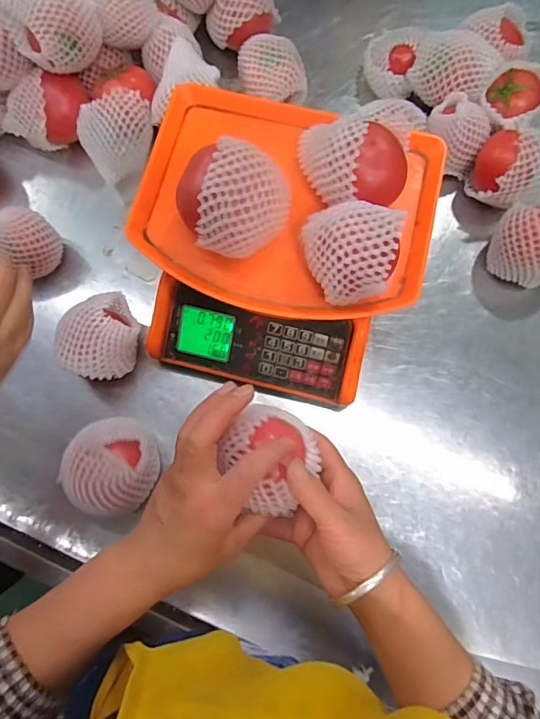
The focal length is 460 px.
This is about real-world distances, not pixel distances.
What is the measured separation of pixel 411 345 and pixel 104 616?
0.414 m

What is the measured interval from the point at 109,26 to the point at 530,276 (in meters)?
0.571

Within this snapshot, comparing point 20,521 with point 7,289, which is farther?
point 20,521

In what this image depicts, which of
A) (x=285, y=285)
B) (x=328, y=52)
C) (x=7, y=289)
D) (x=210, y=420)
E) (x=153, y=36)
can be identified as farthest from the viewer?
(x=328, y=52)

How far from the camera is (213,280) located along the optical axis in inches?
17.42

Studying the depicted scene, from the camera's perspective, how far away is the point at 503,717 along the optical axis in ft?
0.971

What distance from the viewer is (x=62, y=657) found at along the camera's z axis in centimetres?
30.0

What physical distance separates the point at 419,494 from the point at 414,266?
247 millimetres

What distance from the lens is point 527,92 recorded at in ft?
1.766

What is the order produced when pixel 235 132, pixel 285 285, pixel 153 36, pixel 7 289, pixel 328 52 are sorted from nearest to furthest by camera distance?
1. pixel 7 289
2. pixel 285 285
3. pixel 235 132
4. pixel 153 36
5. pixel 328 52

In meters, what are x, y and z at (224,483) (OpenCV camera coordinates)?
(-0.031, 0.084, 0.312)

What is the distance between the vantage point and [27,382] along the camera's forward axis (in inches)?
20.73

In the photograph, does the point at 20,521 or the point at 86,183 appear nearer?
the point at 20,521

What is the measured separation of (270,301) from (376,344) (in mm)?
177

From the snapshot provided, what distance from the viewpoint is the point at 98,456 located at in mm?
437

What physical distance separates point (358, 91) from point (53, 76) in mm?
389

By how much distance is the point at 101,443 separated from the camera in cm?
44.0

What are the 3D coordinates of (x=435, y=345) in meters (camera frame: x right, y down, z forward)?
(0.195, -0.017, 0.547)

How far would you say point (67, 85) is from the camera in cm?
56.3

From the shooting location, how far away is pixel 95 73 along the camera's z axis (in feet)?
1.911

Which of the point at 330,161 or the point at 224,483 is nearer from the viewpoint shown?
the point at 224,483

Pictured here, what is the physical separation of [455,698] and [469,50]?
619mm

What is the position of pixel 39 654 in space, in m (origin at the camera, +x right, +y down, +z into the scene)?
(-0.150, 0.191, 0.297)
